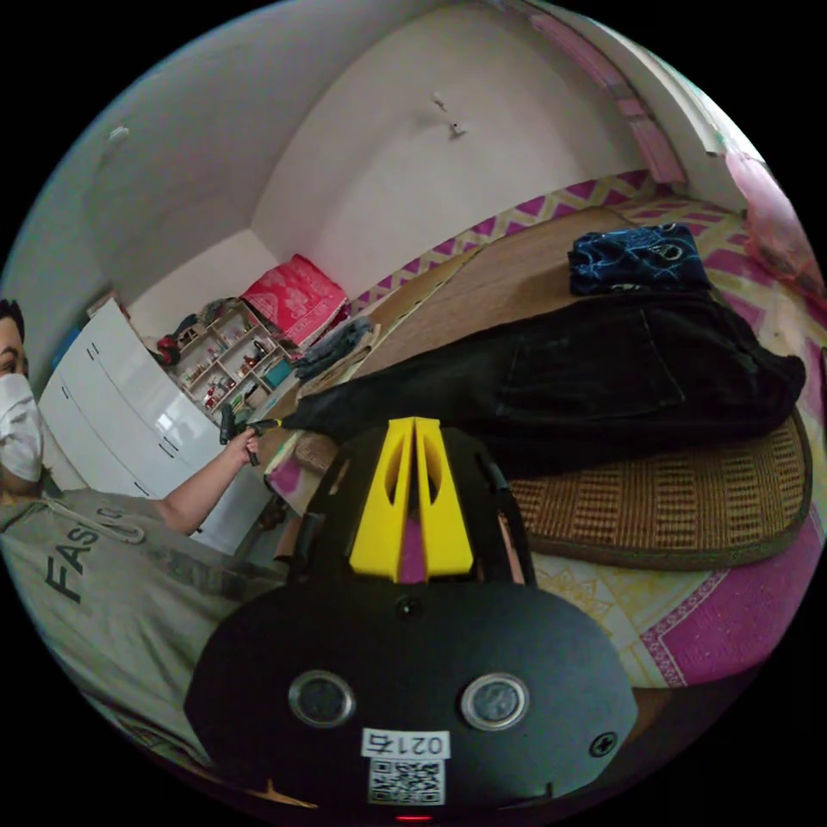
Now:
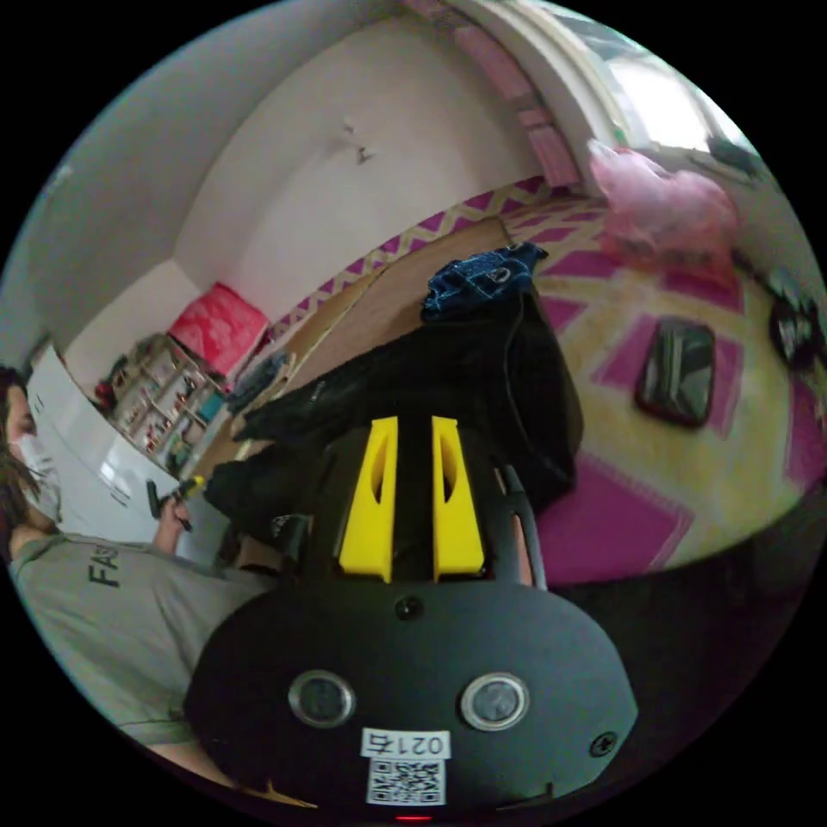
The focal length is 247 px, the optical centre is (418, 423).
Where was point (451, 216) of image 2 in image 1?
[552, 202]
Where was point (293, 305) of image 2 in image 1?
[373, 283]
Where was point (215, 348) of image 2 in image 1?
[290, 317]
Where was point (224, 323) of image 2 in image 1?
[301, 294]
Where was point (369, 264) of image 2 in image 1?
[460, 245]
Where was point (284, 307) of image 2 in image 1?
[364, 284]
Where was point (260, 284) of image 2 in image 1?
[341, 258]
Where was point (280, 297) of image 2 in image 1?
[362, 273]
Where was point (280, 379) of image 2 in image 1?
[362, 348]
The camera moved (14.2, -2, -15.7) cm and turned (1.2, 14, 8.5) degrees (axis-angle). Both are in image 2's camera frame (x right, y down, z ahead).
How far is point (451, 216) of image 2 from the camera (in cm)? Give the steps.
Same point in image 1: (552, 202)
Lens distortion: too large to triangulate
Depth by eye ≈ 146.9 cm
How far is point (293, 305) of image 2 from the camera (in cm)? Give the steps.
Same point in image 1: (373, 283)
Lens distortion: too large to triangulate
Depth by eye ≈ 236.6 cm
